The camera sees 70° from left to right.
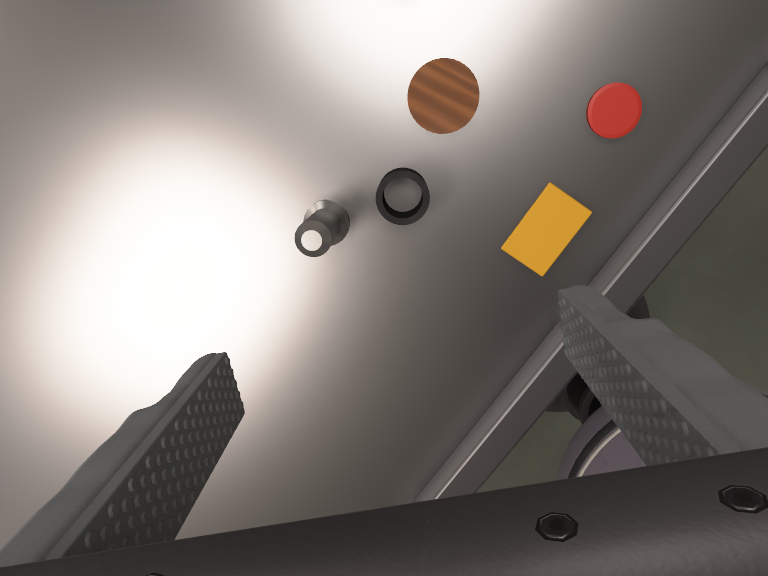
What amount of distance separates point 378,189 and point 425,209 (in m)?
0.053

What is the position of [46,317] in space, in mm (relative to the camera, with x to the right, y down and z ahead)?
(-412, 36, 670)

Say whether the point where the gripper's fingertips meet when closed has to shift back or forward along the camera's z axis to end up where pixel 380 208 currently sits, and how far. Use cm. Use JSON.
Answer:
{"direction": "forward", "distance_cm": 38.4}

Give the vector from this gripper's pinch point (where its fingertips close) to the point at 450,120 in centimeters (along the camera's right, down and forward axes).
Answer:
(6.7, -20.1, 40.1)

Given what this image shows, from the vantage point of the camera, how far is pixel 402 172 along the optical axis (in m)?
0.557

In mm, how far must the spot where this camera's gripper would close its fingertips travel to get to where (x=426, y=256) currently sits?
453

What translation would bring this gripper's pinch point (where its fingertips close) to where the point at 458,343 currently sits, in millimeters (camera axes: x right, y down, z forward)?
(86, 45, 475)

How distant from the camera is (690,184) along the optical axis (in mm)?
562

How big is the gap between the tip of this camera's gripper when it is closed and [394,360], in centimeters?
48.9

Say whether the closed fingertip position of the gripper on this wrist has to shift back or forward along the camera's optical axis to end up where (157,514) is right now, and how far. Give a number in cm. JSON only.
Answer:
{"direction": "back", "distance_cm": 5.9}

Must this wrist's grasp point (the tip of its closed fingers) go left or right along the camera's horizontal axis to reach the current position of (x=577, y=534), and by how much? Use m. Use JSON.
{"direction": "right", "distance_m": 0.018}

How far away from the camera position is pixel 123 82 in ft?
1.940

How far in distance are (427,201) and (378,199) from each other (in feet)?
0.166

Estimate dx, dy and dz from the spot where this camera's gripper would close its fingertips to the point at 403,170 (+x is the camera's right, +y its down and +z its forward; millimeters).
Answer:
(16, -142, 374)

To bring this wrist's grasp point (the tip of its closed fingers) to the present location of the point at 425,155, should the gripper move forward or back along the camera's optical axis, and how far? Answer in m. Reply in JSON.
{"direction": "forward", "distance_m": 0.416}

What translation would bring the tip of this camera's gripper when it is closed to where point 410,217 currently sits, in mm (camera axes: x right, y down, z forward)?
(24, -95, 385)

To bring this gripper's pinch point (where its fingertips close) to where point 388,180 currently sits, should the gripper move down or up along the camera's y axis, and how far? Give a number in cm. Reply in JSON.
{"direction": "up", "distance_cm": 13.2}

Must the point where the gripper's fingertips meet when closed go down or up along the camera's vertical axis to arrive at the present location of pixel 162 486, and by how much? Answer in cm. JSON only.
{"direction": "down", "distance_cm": 2.5}

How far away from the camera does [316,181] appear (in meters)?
0.613

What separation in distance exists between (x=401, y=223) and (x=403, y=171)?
53 millimetres
